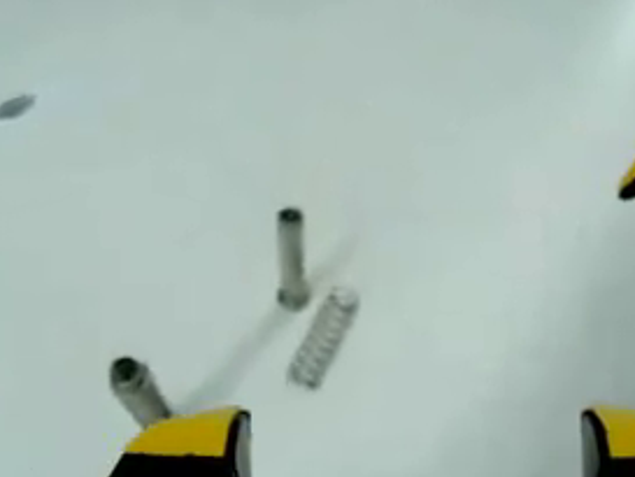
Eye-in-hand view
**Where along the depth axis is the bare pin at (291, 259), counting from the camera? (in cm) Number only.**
21.9

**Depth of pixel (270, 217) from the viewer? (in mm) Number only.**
286

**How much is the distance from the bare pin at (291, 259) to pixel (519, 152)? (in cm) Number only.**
21.3

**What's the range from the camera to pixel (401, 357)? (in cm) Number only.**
22.6

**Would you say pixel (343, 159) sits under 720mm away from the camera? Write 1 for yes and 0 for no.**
1

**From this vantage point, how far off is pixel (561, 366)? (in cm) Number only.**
21.8

